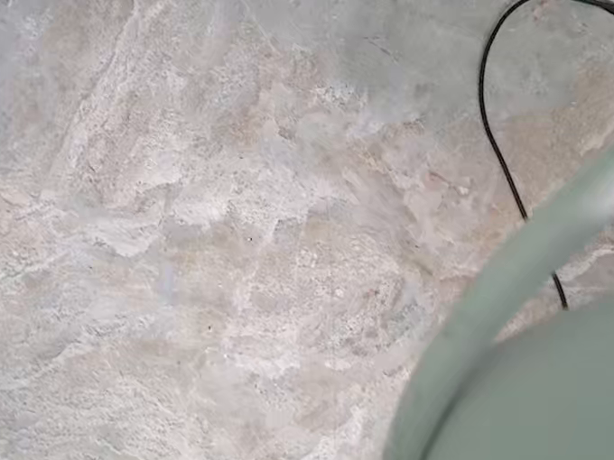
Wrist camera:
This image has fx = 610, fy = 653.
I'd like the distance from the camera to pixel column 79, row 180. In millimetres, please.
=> Close to 407 millimeters.
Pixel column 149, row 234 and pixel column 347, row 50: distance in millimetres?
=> My estimate is 191 millimeters.
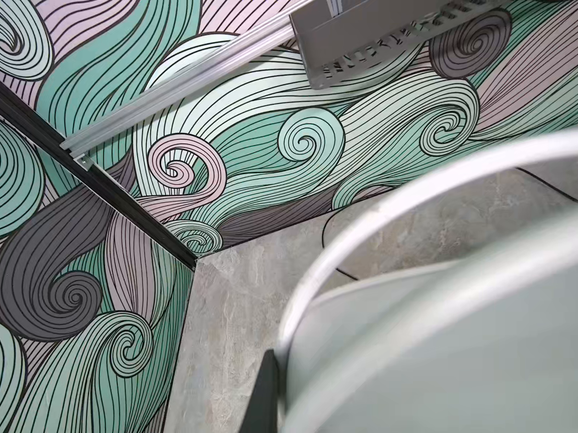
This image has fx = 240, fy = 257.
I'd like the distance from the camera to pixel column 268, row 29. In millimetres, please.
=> Close to 370 millimeters.
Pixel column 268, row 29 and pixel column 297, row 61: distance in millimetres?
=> My estimate is 74 millimeters.
